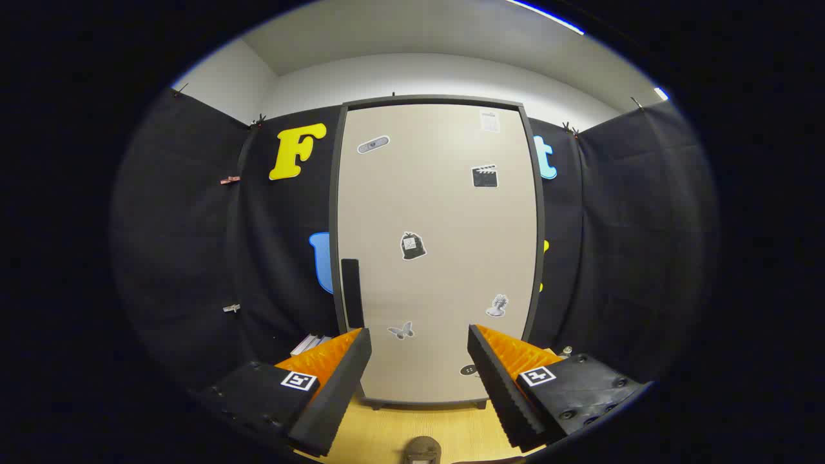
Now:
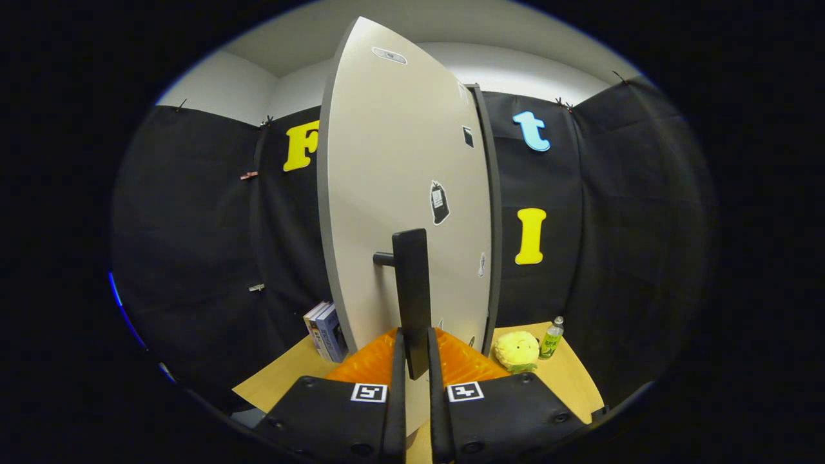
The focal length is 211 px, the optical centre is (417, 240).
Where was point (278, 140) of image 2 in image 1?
[267, 143]
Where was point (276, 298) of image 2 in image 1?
[253, 322]
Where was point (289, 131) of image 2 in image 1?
[280, 134]
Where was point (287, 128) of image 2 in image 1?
[278, 130]
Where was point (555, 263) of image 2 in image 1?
[552, 293]
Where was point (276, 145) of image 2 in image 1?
[264, 149]
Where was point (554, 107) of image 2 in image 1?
[561, 132]
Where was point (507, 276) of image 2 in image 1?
hidden
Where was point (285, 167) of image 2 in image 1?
[271, 175]
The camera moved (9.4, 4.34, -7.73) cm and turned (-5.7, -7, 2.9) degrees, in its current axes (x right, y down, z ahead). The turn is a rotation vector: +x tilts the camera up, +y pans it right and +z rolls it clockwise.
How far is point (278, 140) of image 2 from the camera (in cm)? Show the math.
In image 1: (267, 143)
Lens distortion: too large to triangulate
Estimated depth ≈ 86.3 cm
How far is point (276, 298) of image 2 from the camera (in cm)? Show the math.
In image 1: (253, 322)
Lens distortion: too large to triangulate
Estimated depth ≈ 92.5 cm
